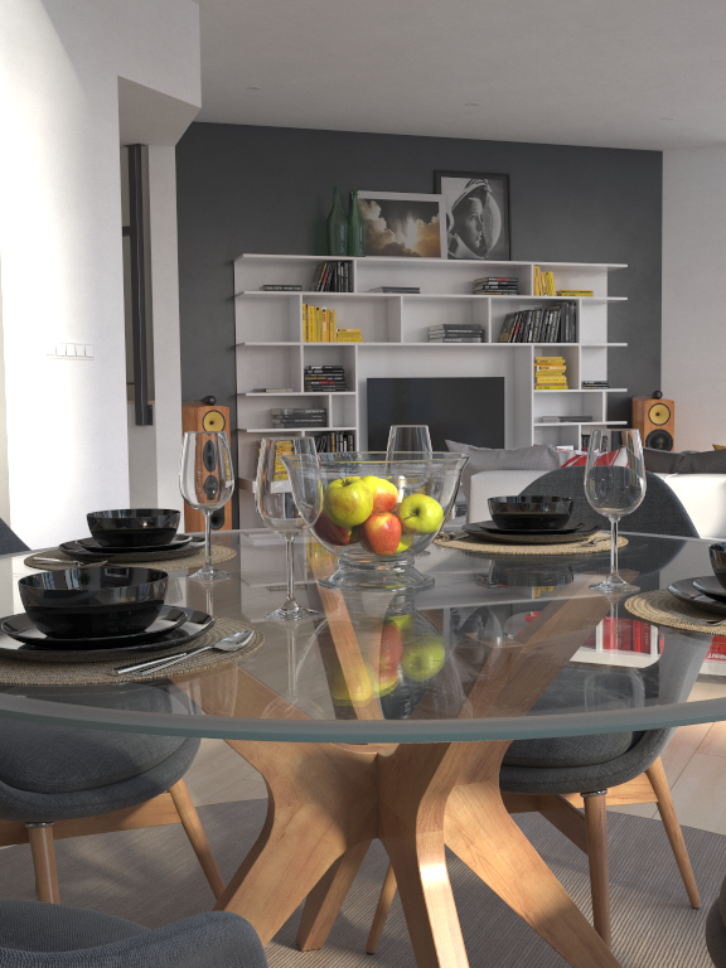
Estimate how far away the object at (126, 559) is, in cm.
193.0
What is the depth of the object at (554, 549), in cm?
208.4
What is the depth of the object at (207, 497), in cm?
169.5
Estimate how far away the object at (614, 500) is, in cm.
153.7
